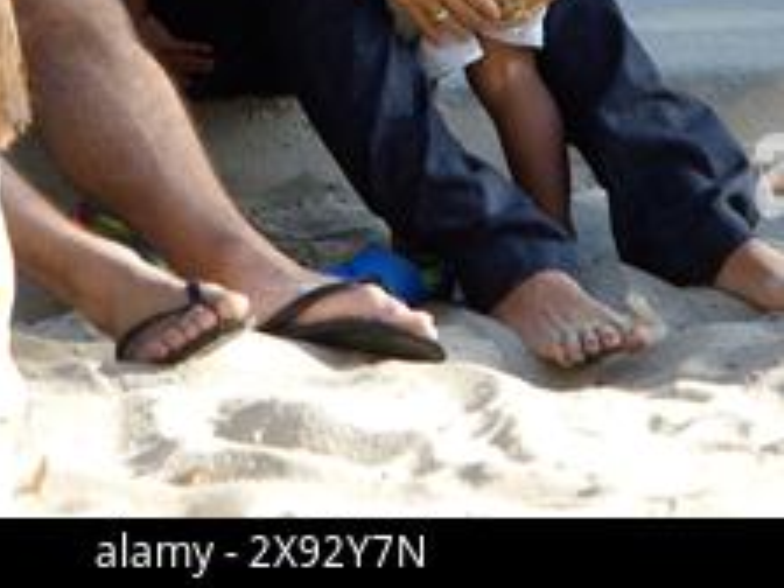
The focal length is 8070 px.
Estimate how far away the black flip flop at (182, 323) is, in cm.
906.2
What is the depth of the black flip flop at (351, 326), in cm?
925.8
